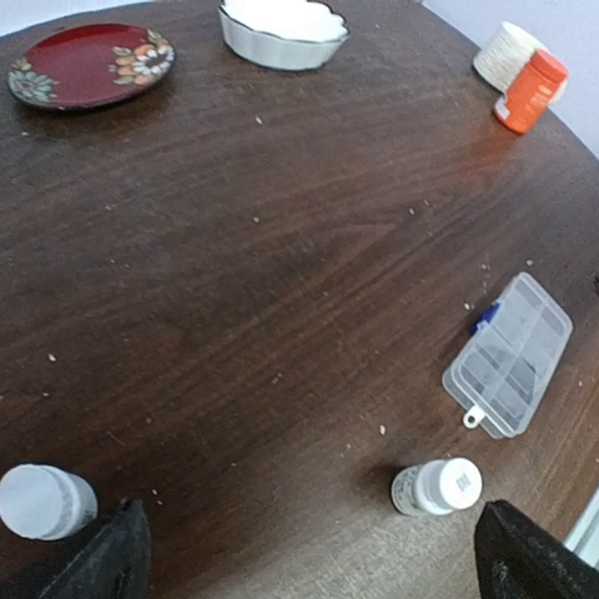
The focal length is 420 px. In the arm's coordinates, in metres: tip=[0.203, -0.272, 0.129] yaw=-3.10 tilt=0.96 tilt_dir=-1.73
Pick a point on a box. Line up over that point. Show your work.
Box: pixel (511, 355)
Where the gripper would land: (248, 526)
Gap right in the image ≈ 0.169 m
Gap up in the image ≈ 0.107 m
Image right, in the arm's axes = (cos(yaw), sin(yaw)) = (cos(-3.10), sin(-3.10)) = (-0.999, -0.042)
Image up, in the arm's axes = (-sin(yaw), cos(yaw)) = (0.042, -0.999)
Move = gap right · image right + gap up · image up = 0.169 · (-0.999, -0.042) + 0.107 · (0.042, -0.999) = (-0.164, -0.114) m
New position = tip + move = (0.203, -0.272) + (-0.164, -0.114) = (0.039, -0.386) m
Length of the move = √((-0.164)² + (-0.114)²) = 0.200 m
Already lined up (within 0.02 m)? 0.200 ≥ 0.02, so no
